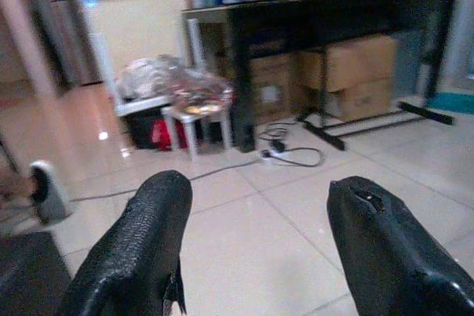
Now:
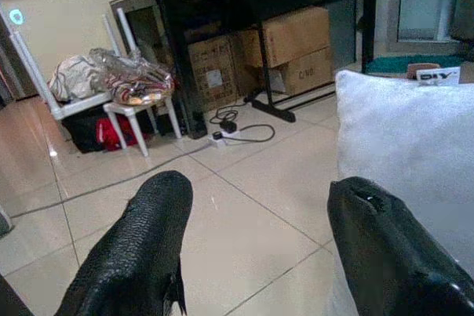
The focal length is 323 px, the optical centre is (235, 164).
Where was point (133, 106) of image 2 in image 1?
[190, 114]
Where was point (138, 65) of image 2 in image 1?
[201, 77]
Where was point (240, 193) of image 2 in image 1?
[281, 217]
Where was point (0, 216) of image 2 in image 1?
[60, 200]
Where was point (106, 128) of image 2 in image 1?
[160, 130]
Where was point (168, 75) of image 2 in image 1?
[227, 89]
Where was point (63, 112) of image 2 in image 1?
[126, 109]
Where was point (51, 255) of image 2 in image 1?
hidden
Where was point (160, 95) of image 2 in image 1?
[217, 107]
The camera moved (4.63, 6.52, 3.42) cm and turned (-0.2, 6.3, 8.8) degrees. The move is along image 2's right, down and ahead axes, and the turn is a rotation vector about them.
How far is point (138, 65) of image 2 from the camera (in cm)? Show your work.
In image 1: (201, 77)
Lens distortion: small
Without the rotation = (201, 77) rotated by (0.2, -6.3, -8.8) degrees = (151, 83)
Parallax in y = 83 − 65 = 18 px
Pixels from centre = 83 − 164 = -81 px
Depth = (focal length × move down − pixels from centre × move ahead) / parallax = (323 × 6.52 − (-81) × 3.42) / 18 = (2105.96 − (-277.02)) / 18 = 2382.98 / 18 = 132.4 cm
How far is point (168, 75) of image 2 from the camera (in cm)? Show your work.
In image 1: (227, 89)
Lens distortion: small
Without the rotation = (227, 89) rotated by (0.2, -6.3, -8.8) degrees = (180, 92)
Parallax in y = 92 − 75 = 17 px
Pixels from centre = 92 − 164 = -72 px
Depth = (focal length × move down − pixels from centre × move ahead) / parallax = (323 × 6.52 − (-72) × 3.42) / 17 = (2105.96 − (-246.24)) / 17 = 2352.2 / 17 = 138.4 cm
